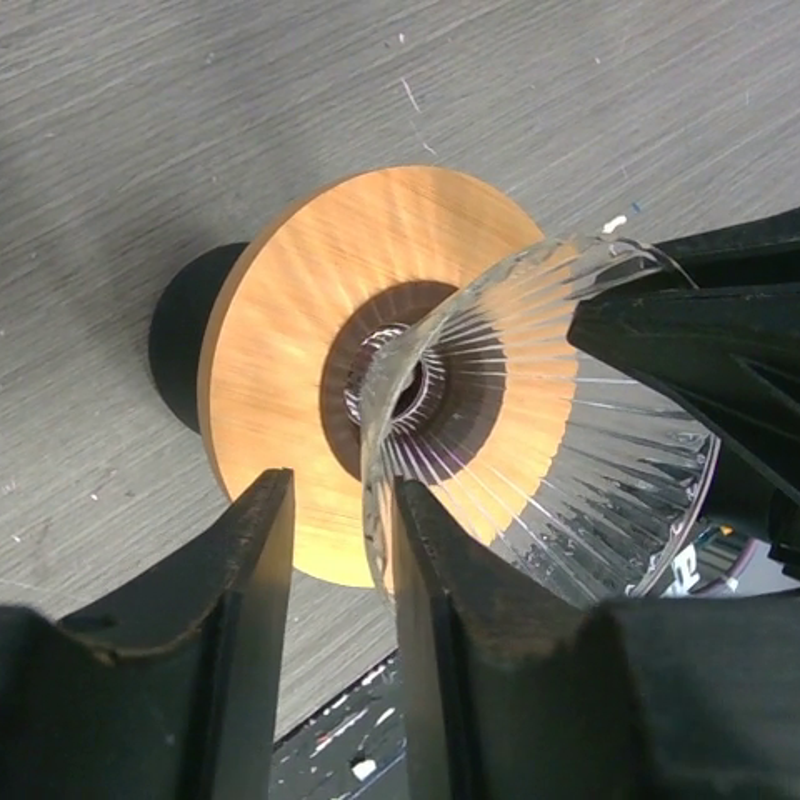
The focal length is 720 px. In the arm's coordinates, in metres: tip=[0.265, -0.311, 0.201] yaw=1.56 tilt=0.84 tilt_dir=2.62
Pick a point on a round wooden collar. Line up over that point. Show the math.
Round wooden collar: pixel (409, 225)
Where the gripper would land: (263, 451)
Gap right in the image ≈ 0.040 m
Gap up in the image ≈ 0.056 m
Image right, in the arm's axes = (cos(yaw), sin(yaw)) = (cos(1.56), sin(1.56)) = (0.011, 1.000)
Image up, in the arm's axes = (-sin(yaw), cos(yaw)) = (-1.000, 0.011)
Move = gap right * image right + gap up * image up = 0.040 * (0.011, 1.000) + 0.056 * (-1.000, 0.011) = (-0.056, 0.041) m
Target = tip + move = (0.265, -0.311) + (-0.056, 0.041) = (0.209, -0.270) m
Distance to move = sqrt((-0.056)^2 + 0.041^2) = 0.069 m
Lined up already (within 0.02 m)? 0.069 >= 0.02, so no
